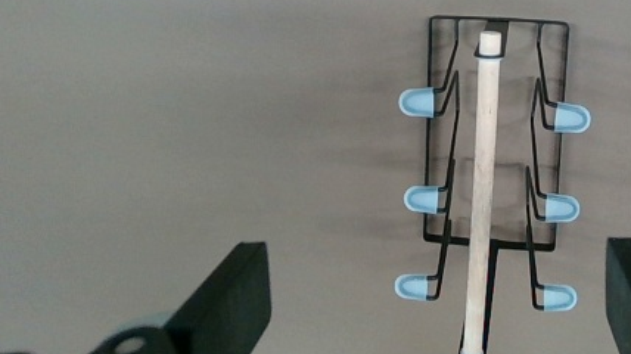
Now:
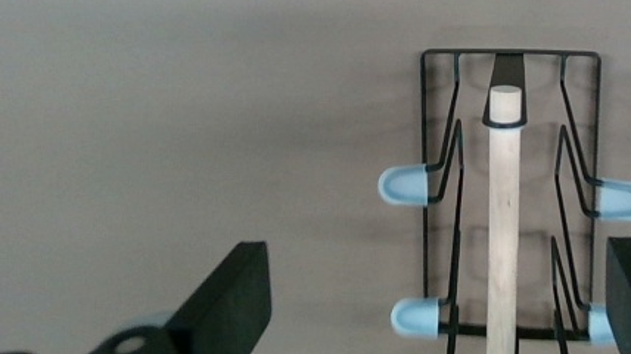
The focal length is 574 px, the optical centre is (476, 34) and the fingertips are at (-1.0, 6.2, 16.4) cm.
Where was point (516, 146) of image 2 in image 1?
[497, 72]
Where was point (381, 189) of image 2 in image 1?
[399, 105]
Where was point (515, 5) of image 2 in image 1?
out of view
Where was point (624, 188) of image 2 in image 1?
[573, 109]
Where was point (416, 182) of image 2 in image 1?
[425, 100]
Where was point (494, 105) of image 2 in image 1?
[482, 43]
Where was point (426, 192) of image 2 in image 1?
[432, 107]
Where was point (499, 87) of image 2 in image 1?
[486, 31]
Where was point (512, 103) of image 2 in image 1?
[494, 42]
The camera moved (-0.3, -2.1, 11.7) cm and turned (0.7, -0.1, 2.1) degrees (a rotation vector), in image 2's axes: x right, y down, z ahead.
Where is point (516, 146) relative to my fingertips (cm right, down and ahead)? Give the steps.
Match in image 1: (497, 72)
Lens distortion: small
With the camera's turn undone = (497, 72) rotated by (-0.7, 0.1, -2.1) degrees = (500, 78)
Parallax in y = 78 - 146 = -68 px
Pixels from centre = 78 - 34 = 44 px
Depth = (focal length * move down - pixels from centre * move ahead) / parallax = (574 * (-2.1) - 44 * 11.7) / (-68) = (-1205.4 - 514.8) / (-68) = -1720.2 / (-68) = 25.3 cm
Right of the camera = (x - centre x) * depth / focal length = (516 - 476) * 25.3 / 574 = 1.8 cm
Down from the camera = (y - centre y) * depth / focal length = (146 - 34) * 25.3 / 574 = 4.9 cm
From the fingertips = (right, down, depth) - fingertips = (1.8, 4.9, 25.3) - (-1.0, 6.2, 16.4) = (2.8, -1.3, 8.9) cm
If I closed now, would that point be between the fingertips? no
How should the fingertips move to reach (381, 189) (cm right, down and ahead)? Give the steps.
Match in image 1: (399, 105)
Lens distortion: small
With the camera's turn undone = (399, 105) rotated by (-0.7, 0.1, -2.1) degrees = (403, 115)
Parallax in y = 115 - 189 = -74 px
Pixels from centre = 115 - 34 = 81 px
Depth = (focal length * move down - pixels from centre * move ahead) / parallax = (574 * (-2.1) - 81 * 11.7) / (-74) = (-1205.4 - 947.7) / (-74) = -2153.1 / (-74) = 29.1 cm
Right of the camera = (x - centre x) * depth / focal length = (381 - 476) * 29.1 / 574 = -4.8 cm
Down from the camera = (y - centre y) * depth / focal length = (189 - 34) * 29.1 / 574 = 7.9 cm
From the fingertips = (right, down, depth) - fingertips = (-4.8, 7.9, 29.1) - (-1.0, 6.2, 16.4) = (-3.8, 1.7, 12.7) cm
If I closed now, would that point be between the fingertips? no
